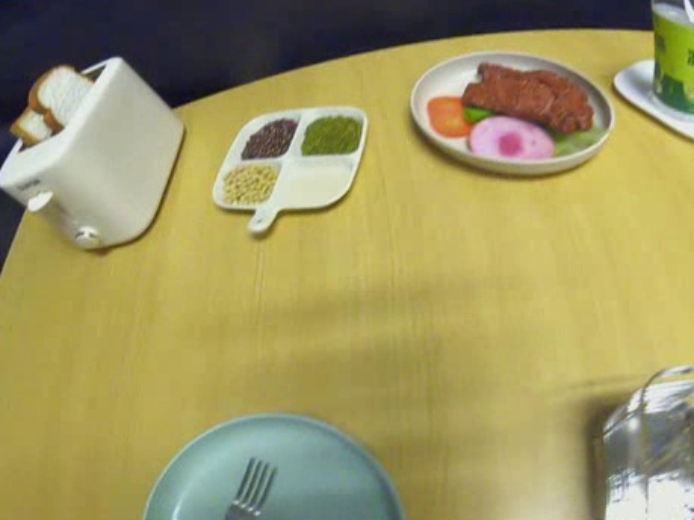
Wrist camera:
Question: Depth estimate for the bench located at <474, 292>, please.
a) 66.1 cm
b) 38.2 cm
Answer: b

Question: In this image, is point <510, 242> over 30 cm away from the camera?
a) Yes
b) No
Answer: a

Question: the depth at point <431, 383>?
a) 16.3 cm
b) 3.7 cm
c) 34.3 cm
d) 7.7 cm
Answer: c

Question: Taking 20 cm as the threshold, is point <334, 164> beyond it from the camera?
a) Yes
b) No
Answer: a

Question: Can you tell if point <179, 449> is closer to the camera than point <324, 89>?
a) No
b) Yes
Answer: b

